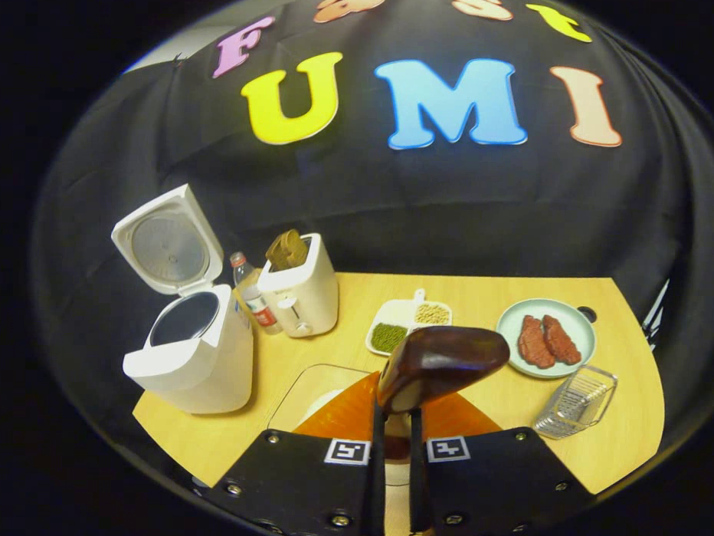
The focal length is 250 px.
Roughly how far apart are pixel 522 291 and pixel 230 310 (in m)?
0.616

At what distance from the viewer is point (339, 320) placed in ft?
1.727

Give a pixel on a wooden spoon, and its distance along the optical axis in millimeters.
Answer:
(441, 365), 56 millimeters

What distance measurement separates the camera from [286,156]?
59.1 centimetres

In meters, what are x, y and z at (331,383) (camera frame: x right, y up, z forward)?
(-0.052, -0.225, 0.388)

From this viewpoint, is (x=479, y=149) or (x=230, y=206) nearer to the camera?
(x=479, y=149)

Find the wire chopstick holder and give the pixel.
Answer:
(577, 403)

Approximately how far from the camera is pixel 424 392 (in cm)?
6.6

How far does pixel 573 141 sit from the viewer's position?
33.3 centimetres

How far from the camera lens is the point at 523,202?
1.579ft

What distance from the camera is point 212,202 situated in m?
0.743

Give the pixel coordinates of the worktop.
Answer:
(616, 442)

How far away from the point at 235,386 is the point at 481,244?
661 mm

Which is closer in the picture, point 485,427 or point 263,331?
point 485,427

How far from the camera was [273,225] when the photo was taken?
73.6 centimetres

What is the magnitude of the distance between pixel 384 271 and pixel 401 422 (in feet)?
2.120

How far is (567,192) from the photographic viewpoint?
0.412m

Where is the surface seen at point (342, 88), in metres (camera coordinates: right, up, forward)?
(-0.059, 0.490, 0.446)

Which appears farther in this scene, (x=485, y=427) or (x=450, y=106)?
(x=450, y=106)

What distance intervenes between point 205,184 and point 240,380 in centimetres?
72.8
